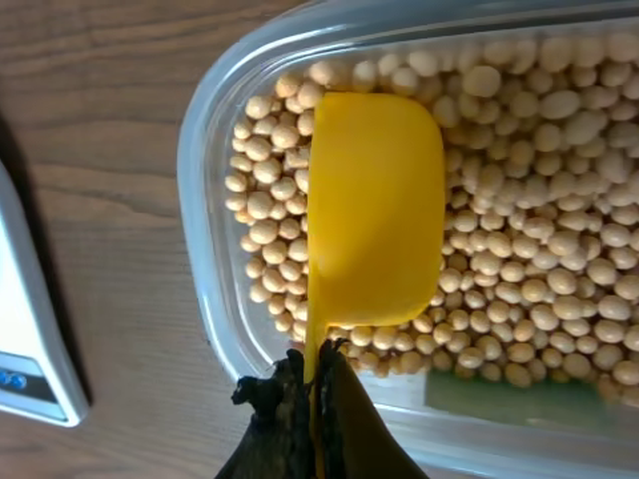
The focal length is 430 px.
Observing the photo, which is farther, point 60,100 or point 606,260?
point 60,100

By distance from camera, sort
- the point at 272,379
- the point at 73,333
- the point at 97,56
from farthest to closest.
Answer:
the point at 73,333, the point at 97,56, the point at 272,379

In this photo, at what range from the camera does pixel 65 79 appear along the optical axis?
19.4 cm

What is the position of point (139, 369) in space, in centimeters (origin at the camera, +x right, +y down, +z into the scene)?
(-10.7, 7.7, 25.1)

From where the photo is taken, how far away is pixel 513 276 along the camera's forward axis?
121mm

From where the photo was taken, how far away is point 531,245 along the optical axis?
0.116 meters

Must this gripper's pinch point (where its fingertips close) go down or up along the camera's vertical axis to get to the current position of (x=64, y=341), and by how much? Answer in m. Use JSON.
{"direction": "down", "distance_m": 0.029}

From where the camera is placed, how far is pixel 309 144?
0.398 feet

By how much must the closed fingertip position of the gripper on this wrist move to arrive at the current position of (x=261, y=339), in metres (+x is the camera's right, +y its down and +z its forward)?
(-0.014, -0.003, 0.039)

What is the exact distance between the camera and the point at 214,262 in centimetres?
12.2

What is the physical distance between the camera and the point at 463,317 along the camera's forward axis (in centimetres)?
12.8

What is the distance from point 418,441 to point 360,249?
0.065 meters

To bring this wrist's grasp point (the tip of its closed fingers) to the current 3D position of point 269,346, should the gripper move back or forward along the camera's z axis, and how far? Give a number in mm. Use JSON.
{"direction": "forward", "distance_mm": 41}

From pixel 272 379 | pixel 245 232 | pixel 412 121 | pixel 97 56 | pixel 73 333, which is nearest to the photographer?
pixel 272 379

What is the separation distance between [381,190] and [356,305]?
27 millimetres

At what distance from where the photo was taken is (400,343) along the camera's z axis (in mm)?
133

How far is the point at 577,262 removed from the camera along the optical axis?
115 mm

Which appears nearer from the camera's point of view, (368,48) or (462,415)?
(368,48)

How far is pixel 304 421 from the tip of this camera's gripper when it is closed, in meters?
0.025

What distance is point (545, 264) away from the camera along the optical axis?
11.7 cm

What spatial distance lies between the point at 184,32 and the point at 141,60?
0.080 feet

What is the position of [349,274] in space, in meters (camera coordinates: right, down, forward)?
(0.007, 0.008, 0.100)

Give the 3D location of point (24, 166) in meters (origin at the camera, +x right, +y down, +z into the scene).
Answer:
(-0.157, -0.039, 0.220)

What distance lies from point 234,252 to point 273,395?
2.21 inches

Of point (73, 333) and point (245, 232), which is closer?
point (245, 232)

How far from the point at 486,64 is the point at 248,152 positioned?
64 millimetres

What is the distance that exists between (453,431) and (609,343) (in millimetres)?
49
